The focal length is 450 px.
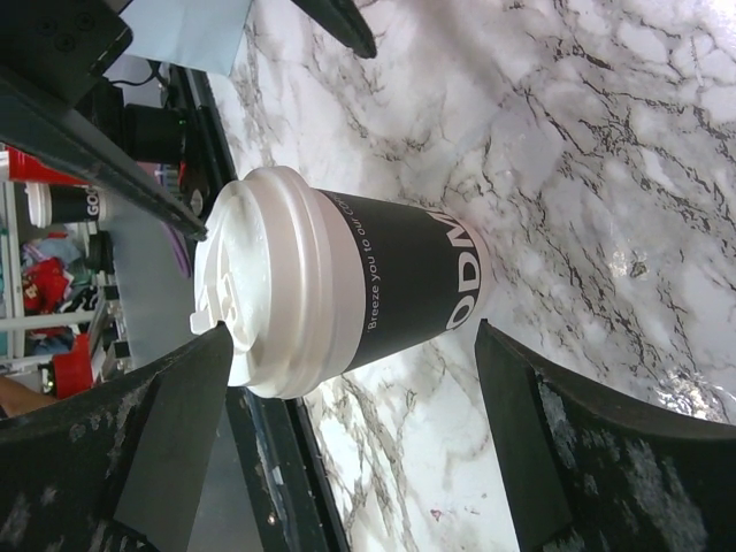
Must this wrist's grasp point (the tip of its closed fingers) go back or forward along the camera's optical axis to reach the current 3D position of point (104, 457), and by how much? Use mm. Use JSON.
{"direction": "back", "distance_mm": 70}

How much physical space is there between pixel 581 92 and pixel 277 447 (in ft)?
1.228

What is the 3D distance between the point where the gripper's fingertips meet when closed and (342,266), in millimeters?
24

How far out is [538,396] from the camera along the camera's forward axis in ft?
0.314

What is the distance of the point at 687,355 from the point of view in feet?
0.545

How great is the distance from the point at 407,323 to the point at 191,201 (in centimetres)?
41.6

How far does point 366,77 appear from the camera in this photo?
0.290m

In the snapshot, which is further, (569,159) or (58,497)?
(569,159)

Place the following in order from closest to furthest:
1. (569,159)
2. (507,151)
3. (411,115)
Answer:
(569,159), (507,151), (411,115)

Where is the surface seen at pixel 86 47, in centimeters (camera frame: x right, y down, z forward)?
(-10.1, -8.2, 15.9)

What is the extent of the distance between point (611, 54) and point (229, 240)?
0.552 ft

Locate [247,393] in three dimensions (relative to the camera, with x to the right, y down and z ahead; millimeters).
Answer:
(-124, 116, 453)

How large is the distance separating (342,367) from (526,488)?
0.079 metres

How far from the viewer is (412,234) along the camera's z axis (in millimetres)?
189

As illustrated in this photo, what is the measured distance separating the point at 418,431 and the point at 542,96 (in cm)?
19.8

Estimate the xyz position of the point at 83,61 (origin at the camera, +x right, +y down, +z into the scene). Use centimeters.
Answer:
(-10.4, -7.8, 16.1)

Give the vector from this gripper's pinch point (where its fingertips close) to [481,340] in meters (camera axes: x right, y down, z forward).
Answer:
(0.042, 0.001, 0.000)

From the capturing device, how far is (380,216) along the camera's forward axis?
0.181 meters

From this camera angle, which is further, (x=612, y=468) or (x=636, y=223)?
(x=636, y=223)

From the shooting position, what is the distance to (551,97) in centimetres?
19.9

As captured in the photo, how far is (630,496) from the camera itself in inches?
2.46

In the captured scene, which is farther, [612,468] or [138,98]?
[138,98]

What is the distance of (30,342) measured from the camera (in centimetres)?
205.2

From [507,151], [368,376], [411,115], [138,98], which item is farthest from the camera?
[138,98]

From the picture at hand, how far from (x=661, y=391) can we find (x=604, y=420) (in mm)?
127

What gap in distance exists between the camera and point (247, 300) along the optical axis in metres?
0.159

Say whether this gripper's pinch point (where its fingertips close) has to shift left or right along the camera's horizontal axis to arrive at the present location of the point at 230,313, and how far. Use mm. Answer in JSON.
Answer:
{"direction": "left", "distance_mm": 48}
